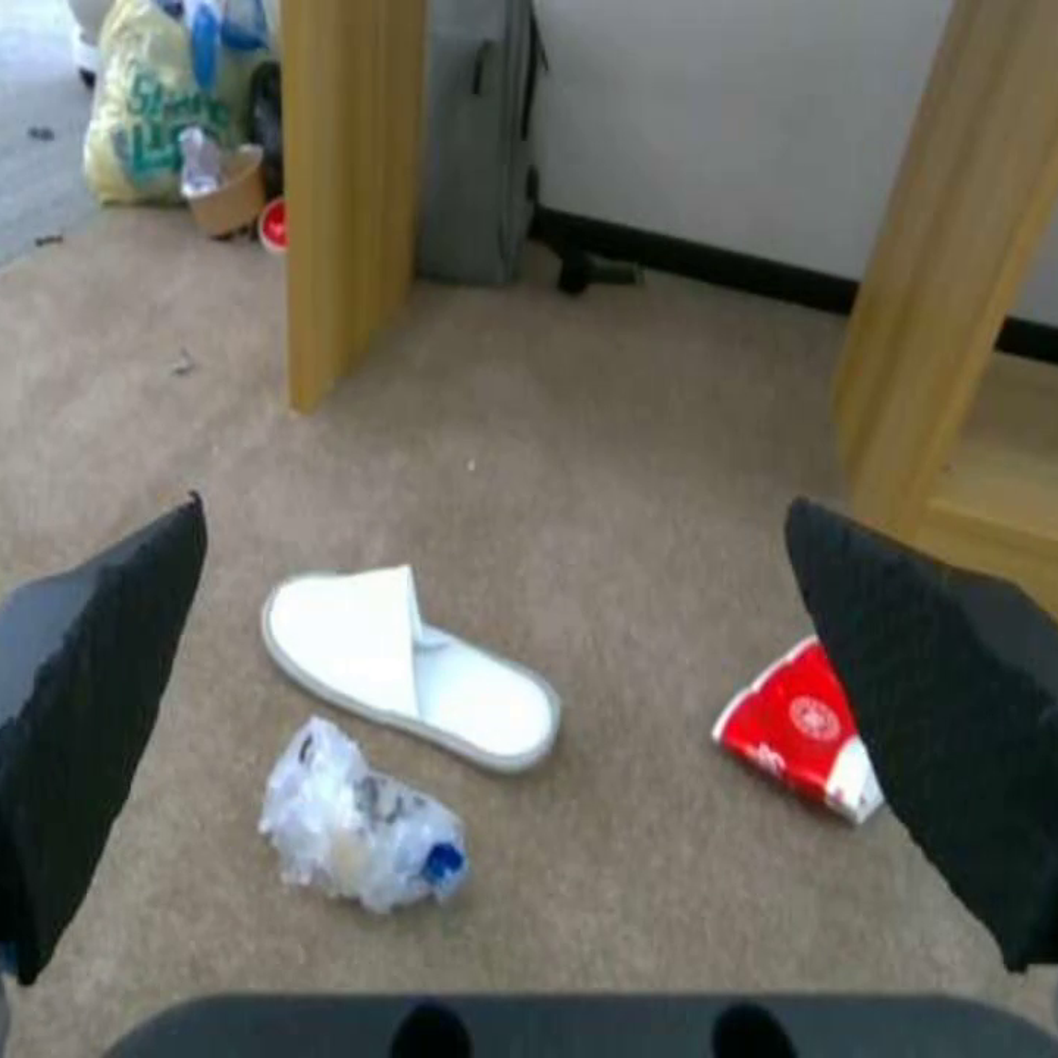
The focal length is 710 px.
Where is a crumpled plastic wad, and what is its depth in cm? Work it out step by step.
Position in the image: (357, 832)
Endpoints: (270, 773), (441, 900)
Apparent size = √((441 - 270)² + (900 - 773)²) = 213 px
Physical size ≈ 13.9 cm
Distance = focal length · physical size / apparent size = 710 · 13.9 / 213 = 46.3 cm
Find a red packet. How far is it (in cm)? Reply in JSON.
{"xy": [803, 725], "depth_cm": 57.8}
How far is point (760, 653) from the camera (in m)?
0.679
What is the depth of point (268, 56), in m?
1.285
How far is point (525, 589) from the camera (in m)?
0.712
